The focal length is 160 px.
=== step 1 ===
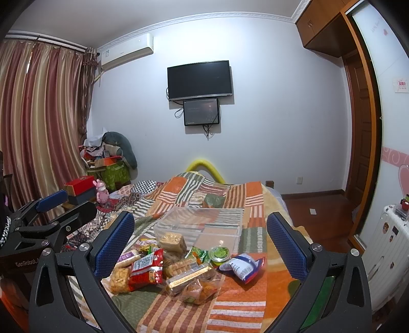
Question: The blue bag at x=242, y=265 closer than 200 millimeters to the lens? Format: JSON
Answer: {"answer": false}

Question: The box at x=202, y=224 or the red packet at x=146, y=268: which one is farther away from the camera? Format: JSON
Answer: {"answer": "box"}

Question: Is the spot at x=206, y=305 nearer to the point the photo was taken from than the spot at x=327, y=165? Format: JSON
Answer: {"answer": true}

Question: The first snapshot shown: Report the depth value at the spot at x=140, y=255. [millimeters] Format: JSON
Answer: {"answer_mm": 397}

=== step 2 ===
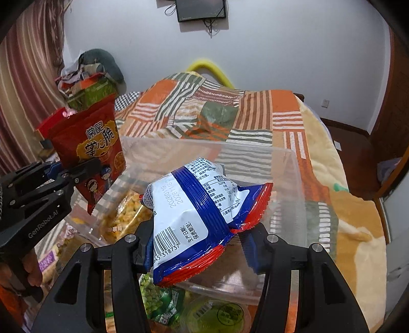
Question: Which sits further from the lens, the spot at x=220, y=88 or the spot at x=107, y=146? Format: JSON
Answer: {"answer": "spot at x=220, y=88"}

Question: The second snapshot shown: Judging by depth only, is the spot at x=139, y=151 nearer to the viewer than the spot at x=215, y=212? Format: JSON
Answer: {"answer": false}

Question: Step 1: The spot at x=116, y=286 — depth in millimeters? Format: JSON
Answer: {"answer_mm": 254}

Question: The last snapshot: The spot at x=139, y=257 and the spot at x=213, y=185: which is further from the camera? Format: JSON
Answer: {"answer": "spot at x=213, y=185"}

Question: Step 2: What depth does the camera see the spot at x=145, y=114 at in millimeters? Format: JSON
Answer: {"answer_mm": 541}

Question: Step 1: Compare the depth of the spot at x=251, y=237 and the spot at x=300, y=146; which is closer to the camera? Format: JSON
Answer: {"answer": "spot at x=251, y=237"}

